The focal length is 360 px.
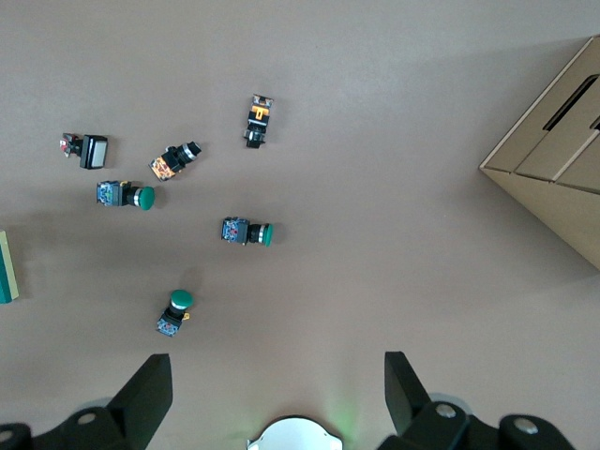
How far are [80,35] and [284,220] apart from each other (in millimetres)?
406

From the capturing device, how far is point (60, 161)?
56.9cm

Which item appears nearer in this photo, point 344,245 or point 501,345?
point 344,245

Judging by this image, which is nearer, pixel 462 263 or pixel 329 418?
pixel 462 263

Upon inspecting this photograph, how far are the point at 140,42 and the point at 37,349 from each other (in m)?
0.571

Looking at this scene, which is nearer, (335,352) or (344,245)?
(344,245)

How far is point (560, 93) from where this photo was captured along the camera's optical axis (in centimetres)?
51.3

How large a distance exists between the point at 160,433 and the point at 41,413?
9.07 inches

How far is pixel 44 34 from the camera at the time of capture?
0.521 meters

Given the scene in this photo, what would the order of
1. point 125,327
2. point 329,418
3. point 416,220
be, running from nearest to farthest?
point 416,220 → point 125,327 → point 329,418

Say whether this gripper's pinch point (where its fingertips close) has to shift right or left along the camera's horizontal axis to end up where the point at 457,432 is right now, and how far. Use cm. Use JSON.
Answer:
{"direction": "right", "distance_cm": 5.2}

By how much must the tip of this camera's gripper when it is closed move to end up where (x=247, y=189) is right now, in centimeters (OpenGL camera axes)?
(-7.8, 11.9, -42.4)

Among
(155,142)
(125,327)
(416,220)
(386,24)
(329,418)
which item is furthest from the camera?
(329,418)

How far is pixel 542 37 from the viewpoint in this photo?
533 mm

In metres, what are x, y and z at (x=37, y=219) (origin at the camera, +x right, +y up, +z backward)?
(-0.437, 0.011, -0.594)

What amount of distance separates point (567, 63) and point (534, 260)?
12.51 inches

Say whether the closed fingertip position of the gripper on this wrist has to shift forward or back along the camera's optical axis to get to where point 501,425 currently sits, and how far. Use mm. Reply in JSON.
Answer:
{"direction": "back", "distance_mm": 64}

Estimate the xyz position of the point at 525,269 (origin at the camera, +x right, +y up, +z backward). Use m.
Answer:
(0.393, -0.076, -0.634)

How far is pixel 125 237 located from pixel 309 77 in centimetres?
39.7

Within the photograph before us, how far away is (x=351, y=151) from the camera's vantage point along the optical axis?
1.884 ft

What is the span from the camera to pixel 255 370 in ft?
2.230

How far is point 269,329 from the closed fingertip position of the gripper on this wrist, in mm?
512

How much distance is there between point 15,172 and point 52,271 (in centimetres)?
17.3

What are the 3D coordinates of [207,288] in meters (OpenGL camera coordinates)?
(-0.165, -0.108, -0.633)

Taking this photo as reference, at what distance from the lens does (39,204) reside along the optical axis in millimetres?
587

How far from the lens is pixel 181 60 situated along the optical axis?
53.4 centimetres

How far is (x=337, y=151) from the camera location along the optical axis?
57.4 centimetres
